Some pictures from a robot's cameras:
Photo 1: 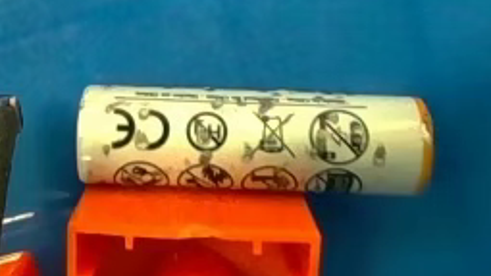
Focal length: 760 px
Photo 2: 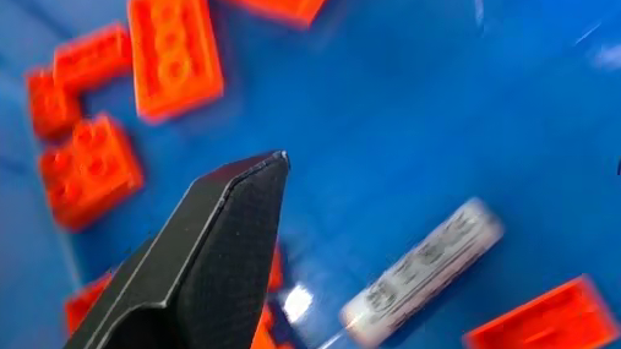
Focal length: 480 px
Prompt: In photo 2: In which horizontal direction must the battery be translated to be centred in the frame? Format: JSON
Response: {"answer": "left"}

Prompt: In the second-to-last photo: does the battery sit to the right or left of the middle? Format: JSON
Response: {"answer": "left"}

